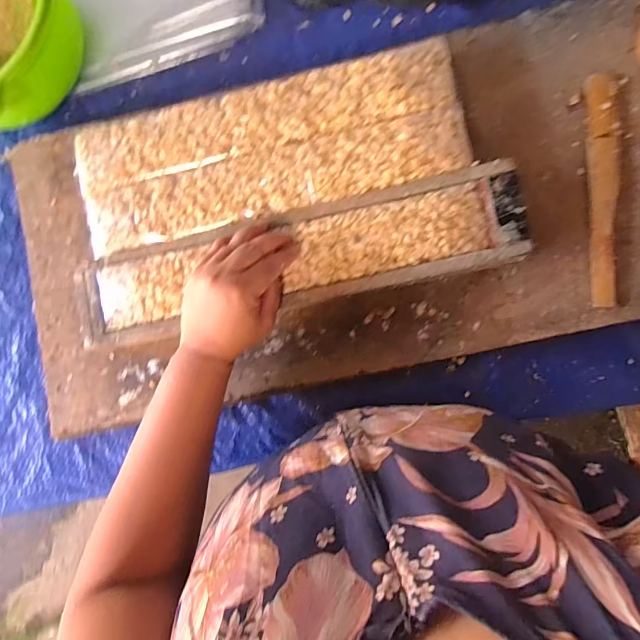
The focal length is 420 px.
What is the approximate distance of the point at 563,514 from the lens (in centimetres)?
22.0

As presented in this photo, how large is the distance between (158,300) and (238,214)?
0.113 meters

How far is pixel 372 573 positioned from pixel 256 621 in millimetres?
67

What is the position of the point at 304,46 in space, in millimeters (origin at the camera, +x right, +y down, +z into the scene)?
(-17, -300, 463)

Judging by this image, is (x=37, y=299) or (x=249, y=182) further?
(x=37, y=299)

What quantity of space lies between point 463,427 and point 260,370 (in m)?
0.211

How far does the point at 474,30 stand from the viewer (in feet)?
1.396

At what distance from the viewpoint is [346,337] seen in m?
0.421

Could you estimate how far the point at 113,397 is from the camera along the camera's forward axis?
44.3cm

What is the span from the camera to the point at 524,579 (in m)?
0.202

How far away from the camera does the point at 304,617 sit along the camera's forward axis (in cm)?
22.1

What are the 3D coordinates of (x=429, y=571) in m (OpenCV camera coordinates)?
(0.057, 0.131, 0.220)

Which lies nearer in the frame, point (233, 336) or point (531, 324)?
point (233, 336)

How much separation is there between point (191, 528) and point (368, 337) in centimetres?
22.9

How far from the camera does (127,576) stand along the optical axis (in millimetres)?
305

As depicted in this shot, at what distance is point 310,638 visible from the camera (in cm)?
21.2

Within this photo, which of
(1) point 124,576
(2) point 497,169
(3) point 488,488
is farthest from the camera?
(2) point 497,169

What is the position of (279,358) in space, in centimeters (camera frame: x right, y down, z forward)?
(-4.1, 3.9, 42.6)

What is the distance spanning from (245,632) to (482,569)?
0.126 m

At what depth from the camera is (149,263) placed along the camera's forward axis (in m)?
0.411

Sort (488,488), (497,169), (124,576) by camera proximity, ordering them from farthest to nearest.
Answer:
1. (497,169)
2. (124,576)
3. (488,488)

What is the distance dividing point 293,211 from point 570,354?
0.988ft
